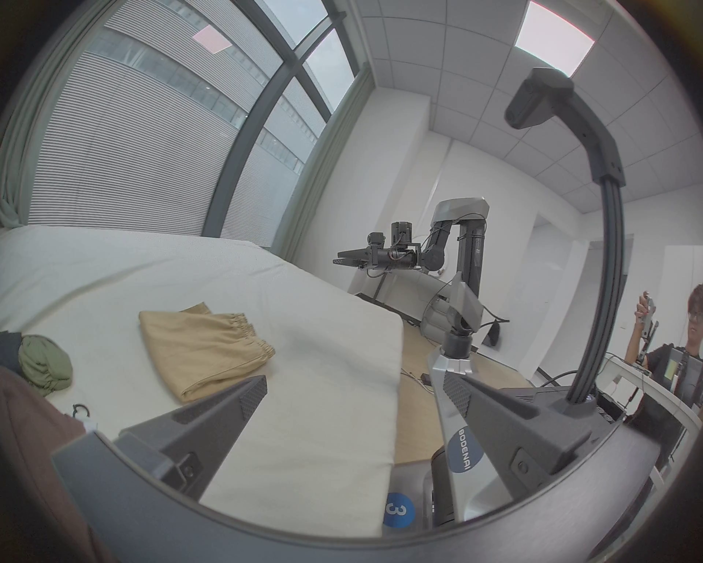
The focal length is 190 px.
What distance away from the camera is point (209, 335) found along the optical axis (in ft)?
1.15

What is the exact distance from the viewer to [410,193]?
2.55 m

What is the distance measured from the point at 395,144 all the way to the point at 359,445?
2.55m

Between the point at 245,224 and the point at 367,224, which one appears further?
the point at 367,224

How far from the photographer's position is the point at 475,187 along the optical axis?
233.7 cm

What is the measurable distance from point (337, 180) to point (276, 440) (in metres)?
2.35

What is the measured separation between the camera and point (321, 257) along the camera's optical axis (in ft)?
7.28

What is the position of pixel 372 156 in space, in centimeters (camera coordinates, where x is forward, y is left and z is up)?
(196.8, -25.2, 147.0)

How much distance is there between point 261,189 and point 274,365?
5.353 ft

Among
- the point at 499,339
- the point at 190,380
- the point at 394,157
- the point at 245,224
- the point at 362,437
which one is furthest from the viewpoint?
the point at 499,339

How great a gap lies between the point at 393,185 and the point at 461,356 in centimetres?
202.5

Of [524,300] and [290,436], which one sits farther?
[524,300]

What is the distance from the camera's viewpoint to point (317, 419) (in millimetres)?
320

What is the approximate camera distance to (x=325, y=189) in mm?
2124

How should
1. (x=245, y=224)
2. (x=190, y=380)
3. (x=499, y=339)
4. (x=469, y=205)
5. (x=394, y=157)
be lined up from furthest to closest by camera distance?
(x=499, y=339) → (x=394, y=157) → (x=245, y=224) → (x=469, y=205) → (x=190, y=380)

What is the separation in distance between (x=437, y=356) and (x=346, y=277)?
176.0cm

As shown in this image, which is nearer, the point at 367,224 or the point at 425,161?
the point at 367,224

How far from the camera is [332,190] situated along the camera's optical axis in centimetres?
211.0

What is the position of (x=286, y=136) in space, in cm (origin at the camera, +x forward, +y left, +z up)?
(143.1, 60.2, 134.4)

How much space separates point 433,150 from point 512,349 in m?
3.57

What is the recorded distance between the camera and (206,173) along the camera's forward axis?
1.05 meters

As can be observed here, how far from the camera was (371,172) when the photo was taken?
1998 mm

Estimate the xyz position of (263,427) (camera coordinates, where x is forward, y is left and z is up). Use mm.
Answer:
(254, 149, -248)
